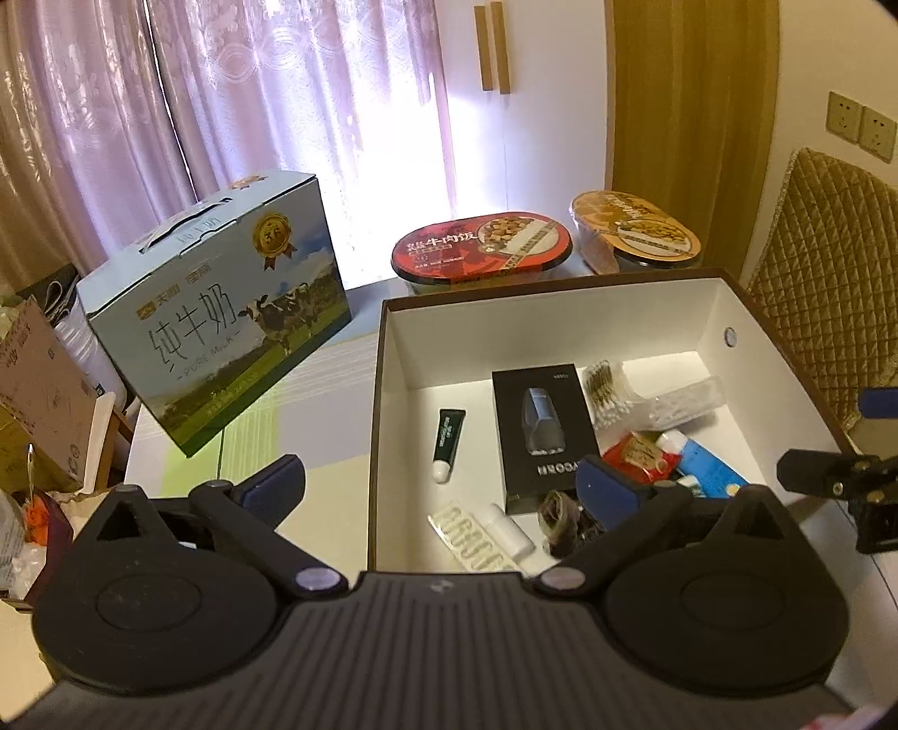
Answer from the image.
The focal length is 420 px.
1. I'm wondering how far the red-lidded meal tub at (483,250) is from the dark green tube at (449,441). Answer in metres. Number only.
0.215
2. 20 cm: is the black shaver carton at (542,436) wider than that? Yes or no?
No
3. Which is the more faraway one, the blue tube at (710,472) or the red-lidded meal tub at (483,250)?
red-lidded meal tub
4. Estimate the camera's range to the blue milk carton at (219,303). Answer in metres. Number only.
0.368
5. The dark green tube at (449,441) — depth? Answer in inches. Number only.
14.9
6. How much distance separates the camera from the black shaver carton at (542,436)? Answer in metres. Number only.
0.327
